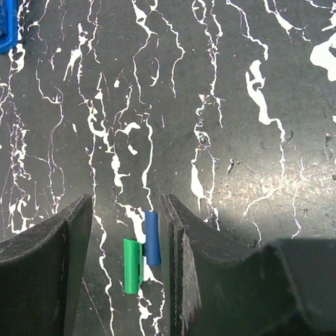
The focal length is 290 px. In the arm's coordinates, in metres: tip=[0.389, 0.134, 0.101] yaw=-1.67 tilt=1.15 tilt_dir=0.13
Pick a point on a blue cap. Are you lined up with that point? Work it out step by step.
Blue cap: pixel (152, 238)
Going straight down, the gripper lands at: (175, 209)
Offset right in the picture ≈ -0.015 m
Offset up in the picture ≈ -0.022 m
Picture right, in the arm's axes = (cos(yaw), sin(yaw)) = (cos(-1.67), sin(-1.67)) = (-0.099, -0.995)
Picture up, in the arm's axes = (-sin(yaw), cos(yaw)) = (0.995, -0.099)
Move = offset right * picture right + offset up * picture up = -0.015 * (-0.099, -0.995) + (-0.022) * (0.995, -0.099) = (-0.020, 0.017) m
Goal = tip + move = (0.389, 0.134) + (-0.020, 0.017) = (0.369, 0.151) m
Distance to move = sqrt((-0.020)^2 + 0.017^2) = 0.026 m
Lined up (within 0.02 m)? 0.026 >= 0.02, so no
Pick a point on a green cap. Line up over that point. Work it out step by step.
Green cap: pixel (133, 266)
Going straight down, the gripper lands at: (175, 209)
Offset right in the picture ≈ -0.033 m
Offset up in the picture ≈ -0.043 m
Picture right, in the arm's axes = (cos(yaw), sin(yaw)) = (cos(-1.67), sin(-1.67)) = (-0.099, -0.995)
Picture up, in the arm's axes = (-sin(yaw), cos(yaw)) = (0.995, -0.099)
Move = offset right * picture right + offset up * picture up = -0.033 * (-0.099, -0.995) + (-0.043) * (0.995, -0.099) = (-0.040, 0.037) m
Goal = tip + move = (0.389, 0.134) + (-0.040, 0.037) = (0.349, 0.171) m
Distance to move = sqrt((-0.040)^2 + 0.037^2) = 0.054 m
Lined up to begin with (within 0.02 m)? 0.054 >= 0.02, so no
